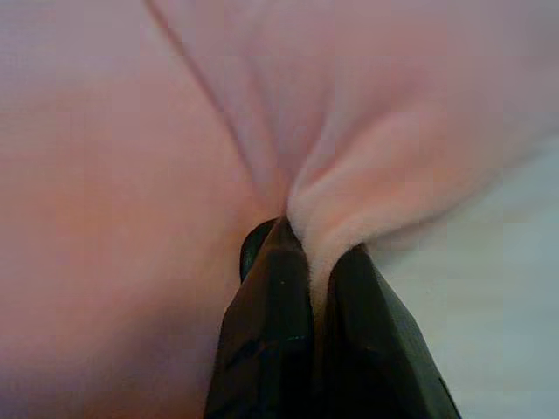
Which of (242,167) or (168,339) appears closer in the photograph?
(168,339)

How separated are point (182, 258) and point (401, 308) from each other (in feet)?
0.162

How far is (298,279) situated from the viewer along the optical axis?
0.210 feet

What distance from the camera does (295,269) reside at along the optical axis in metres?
0.065

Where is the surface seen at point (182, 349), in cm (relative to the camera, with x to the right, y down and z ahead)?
(-2.1, 3.1, 7.7)

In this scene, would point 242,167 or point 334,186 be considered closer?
point 334,186

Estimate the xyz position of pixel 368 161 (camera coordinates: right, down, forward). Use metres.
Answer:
(0.020, -0.010, 0.078)

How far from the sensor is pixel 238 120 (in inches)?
3.82

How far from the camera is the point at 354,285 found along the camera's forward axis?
6.5 cm

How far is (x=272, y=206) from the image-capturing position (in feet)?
0.304

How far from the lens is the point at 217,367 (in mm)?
61

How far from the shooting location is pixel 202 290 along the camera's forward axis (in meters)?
0.083

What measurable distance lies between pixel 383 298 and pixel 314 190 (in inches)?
1.05

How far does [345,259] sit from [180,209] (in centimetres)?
4.4

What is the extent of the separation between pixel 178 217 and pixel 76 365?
0.122 feet

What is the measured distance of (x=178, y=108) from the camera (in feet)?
0.321

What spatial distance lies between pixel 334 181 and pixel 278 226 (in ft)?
0.051

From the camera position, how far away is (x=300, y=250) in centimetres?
7.0

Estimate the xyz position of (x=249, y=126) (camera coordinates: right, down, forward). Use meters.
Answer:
(-0.008, -0.022, 0.096)

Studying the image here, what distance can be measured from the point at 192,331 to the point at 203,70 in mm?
68
